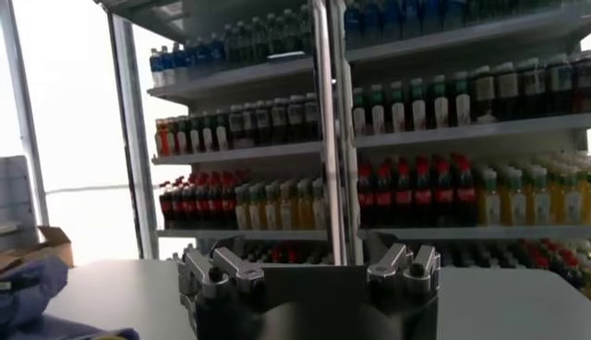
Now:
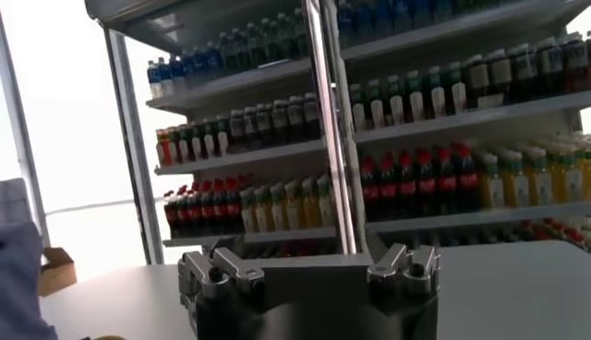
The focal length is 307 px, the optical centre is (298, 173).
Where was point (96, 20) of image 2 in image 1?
[100, 5]
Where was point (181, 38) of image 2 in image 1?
[187, 27]
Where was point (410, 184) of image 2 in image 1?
[406, 193]
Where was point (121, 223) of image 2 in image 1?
[119, 207]
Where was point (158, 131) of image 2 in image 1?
[157, 121]
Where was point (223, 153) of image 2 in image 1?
[220, 148]
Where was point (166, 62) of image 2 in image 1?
[169, 51]
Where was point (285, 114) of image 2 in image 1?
[285, 113]
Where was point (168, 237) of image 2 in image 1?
[162, 228]
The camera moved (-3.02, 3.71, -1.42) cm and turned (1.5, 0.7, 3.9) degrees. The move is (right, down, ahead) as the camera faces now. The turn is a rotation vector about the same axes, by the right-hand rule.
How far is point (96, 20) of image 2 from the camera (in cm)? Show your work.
In image 1: (100, 5)
Lens distortion: small
With the camera's turn undone = (100, 5) rotated by (-1.5, -0.7, -3.9) degrees = (87, 28)
Shift in x = 87 − 96 = -9 px, too small to triangulate
Depth by eye ≈ 132.8 cm
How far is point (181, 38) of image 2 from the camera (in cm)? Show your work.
In image 1: (187, 27)
Lens distortion: small
With the camera's turn undone = (187, 27) rotated by (-1.5, -0.7, -3.9) degrees = (175, 44)
Shift in x = 175 − 181 = -6 px, too small to triangulate
Depth by eye ≈ 165.9 cm
